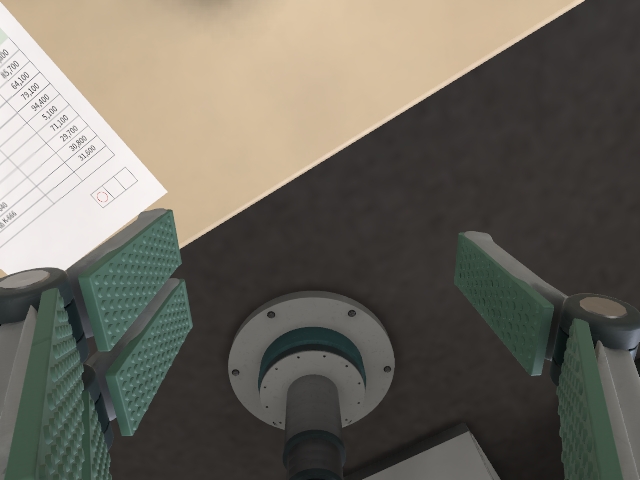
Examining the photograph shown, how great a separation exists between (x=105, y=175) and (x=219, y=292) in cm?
89.8

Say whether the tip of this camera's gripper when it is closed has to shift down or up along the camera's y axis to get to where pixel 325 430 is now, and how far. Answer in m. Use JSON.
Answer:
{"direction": "down", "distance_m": 0.470}

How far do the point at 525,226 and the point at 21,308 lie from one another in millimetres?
1333

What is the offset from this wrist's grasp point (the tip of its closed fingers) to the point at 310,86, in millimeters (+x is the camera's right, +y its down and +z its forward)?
(-10, -166, 213)

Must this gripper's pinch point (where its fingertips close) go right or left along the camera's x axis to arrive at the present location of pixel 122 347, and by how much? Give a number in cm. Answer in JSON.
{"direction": "left", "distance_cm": 6.9}

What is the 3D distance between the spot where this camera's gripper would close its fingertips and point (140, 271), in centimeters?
7.3

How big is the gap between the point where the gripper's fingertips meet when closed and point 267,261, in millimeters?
1079

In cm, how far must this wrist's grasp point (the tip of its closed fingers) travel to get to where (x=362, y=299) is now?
114.9

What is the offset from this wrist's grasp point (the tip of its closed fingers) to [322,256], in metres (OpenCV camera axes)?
(0.007, 0.035, 1.066)

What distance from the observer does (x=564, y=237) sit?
124.7cm

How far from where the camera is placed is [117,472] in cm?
154.2

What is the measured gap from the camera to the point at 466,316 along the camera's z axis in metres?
1.340

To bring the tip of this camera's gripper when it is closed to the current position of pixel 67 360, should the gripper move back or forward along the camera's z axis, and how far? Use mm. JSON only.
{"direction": "back", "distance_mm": 82}

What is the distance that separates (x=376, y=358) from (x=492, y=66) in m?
0.939

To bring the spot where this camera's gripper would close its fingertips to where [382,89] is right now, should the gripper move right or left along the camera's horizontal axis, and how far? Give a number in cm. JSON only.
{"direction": "right", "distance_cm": 6.1}

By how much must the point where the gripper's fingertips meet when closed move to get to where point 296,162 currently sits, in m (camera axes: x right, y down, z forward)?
(-0.025, -0.097, 0.239)

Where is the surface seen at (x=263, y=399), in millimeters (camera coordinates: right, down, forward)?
(-175, 494, 1235)

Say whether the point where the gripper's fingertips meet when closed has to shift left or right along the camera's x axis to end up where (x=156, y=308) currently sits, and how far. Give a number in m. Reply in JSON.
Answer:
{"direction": "left", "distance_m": 0.067}

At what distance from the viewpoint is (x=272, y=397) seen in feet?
4.046

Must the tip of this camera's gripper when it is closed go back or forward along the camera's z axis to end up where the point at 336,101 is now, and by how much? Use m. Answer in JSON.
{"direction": "forward", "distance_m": 0.219}
